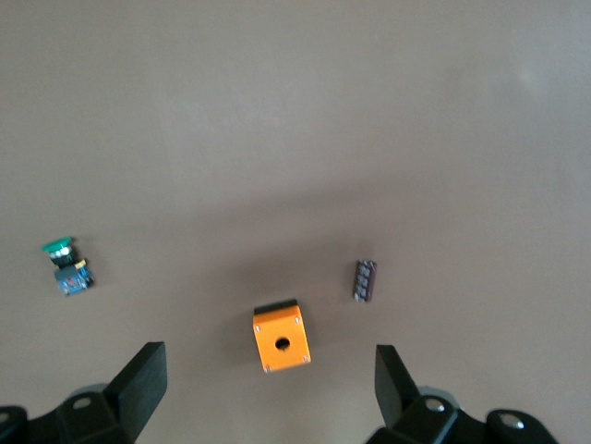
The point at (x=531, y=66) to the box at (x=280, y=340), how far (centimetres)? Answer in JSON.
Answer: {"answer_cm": 57.3}
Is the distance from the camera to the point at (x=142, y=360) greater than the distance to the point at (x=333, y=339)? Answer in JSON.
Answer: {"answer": false}
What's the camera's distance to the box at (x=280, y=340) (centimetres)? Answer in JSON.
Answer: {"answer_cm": 53.8}
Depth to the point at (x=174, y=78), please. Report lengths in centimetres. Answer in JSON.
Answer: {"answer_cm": 49.6}
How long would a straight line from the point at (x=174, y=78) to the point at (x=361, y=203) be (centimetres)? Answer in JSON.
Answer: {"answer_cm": 32.7}
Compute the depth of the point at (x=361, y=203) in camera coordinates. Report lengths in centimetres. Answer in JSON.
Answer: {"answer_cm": 56.2}
